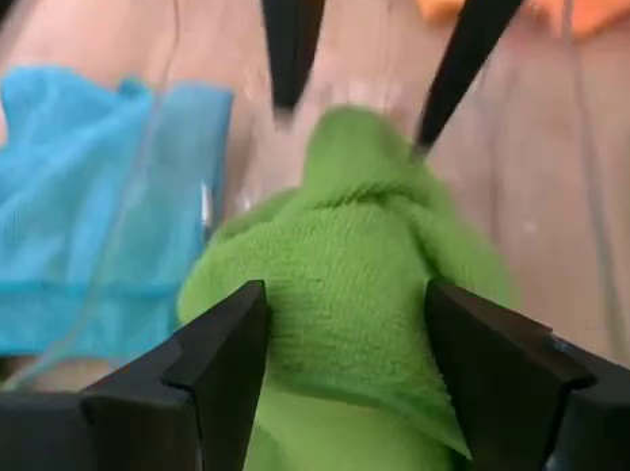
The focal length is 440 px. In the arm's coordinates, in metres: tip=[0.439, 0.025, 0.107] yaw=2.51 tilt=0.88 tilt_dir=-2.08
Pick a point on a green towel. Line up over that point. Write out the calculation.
Green towel: at (343, 255)
Going straight down, the gripper lands at: (347, 307)
Gap right in the image ~ 0.000 m
Gap up in the image ~ 0.012 m
Image right, in the arm's axes = (cos(yaw), sin(yaw)) = (cos(2.51), sin(2.51)) = (-0.807, 0.590)
Image up, in the arm's axes = (-sin(yaw), cos(yaw)) = (-0.590, -0.807)
Move = gap right * image right + gap up * image up = 0.000 * (-0.807, 0.590) + 0.012 * (-0.590, -0.807) = (-0.007, -0.010) m
Goal = tip + move = (0.439, 0.025) + (-0.007, -0.010) = (0.432, 0.015) m
Length of the move = sqrt((-0.007)**2 + (-0.010)**2) = 0.012 m
Lined up before moving (within 0.02 m)? 0.012 < 0.02, so yes
